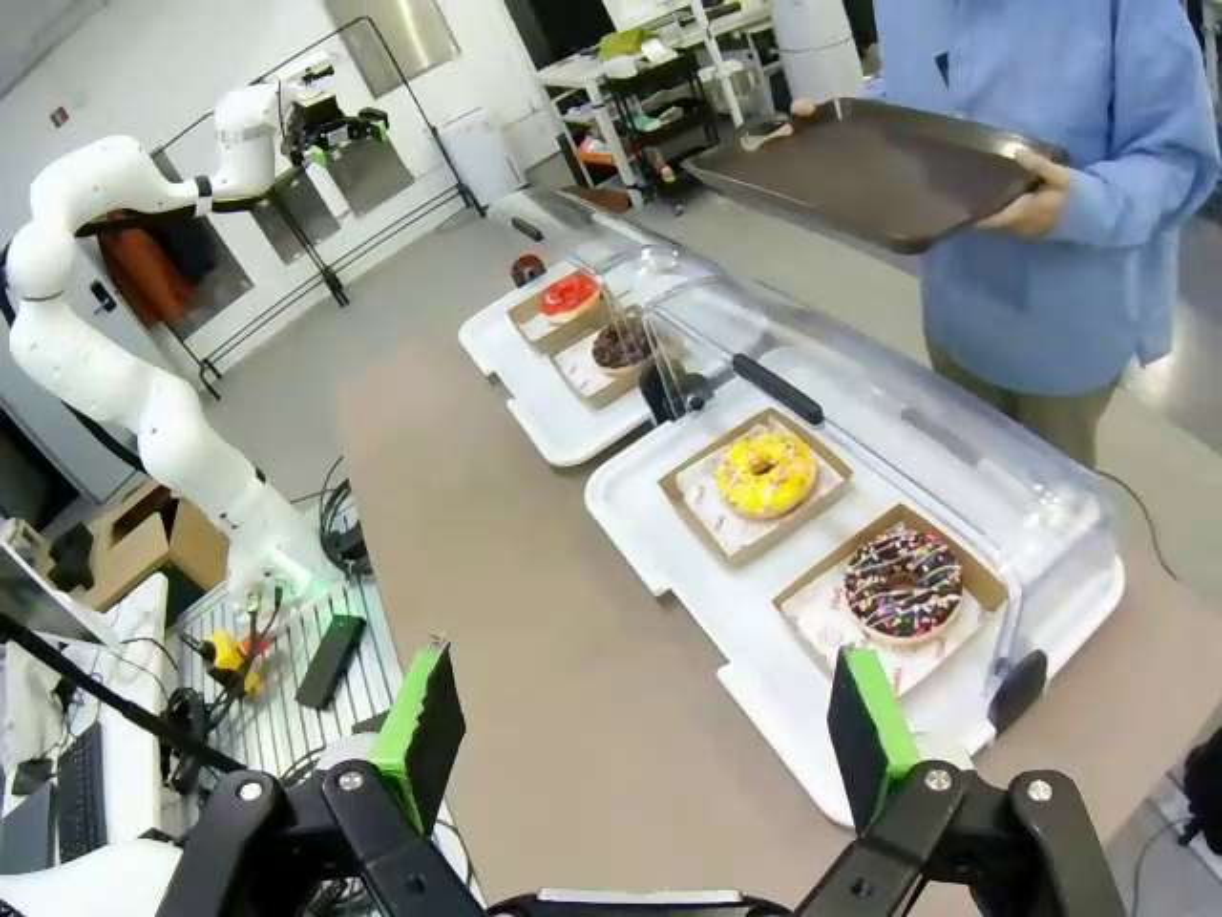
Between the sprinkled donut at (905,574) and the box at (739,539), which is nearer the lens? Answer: Pretty sure it's the sprinkled donut.
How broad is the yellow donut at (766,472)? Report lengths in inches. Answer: About 3.7 inches, judging by the image.
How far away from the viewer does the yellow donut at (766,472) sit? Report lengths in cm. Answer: I'd say 65.1 centimetres.
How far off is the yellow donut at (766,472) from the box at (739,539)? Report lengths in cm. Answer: I'd say 7.1 centimetres.
